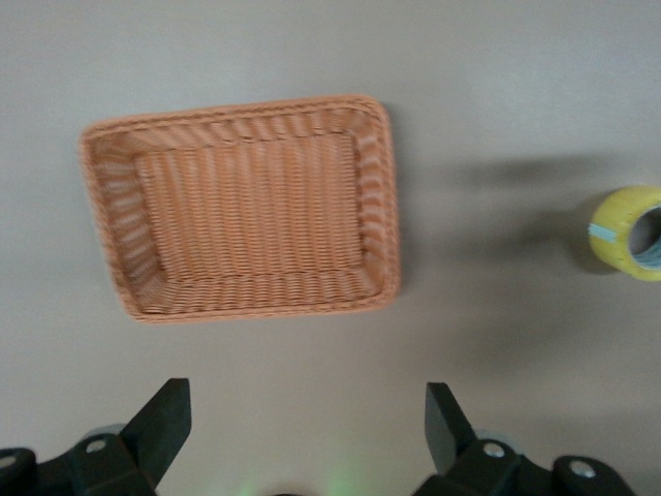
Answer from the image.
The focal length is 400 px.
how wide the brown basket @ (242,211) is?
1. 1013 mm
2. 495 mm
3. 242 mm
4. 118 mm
3.
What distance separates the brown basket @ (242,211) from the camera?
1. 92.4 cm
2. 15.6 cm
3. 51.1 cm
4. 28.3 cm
3.
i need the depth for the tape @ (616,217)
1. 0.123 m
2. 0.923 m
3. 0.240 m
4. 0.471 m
4.
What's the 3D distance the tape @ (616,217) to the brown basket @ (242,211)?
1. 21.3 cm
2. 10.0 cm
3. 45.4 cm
3.
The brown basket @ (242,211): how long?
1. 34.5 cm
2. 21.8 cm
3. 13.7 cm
1.
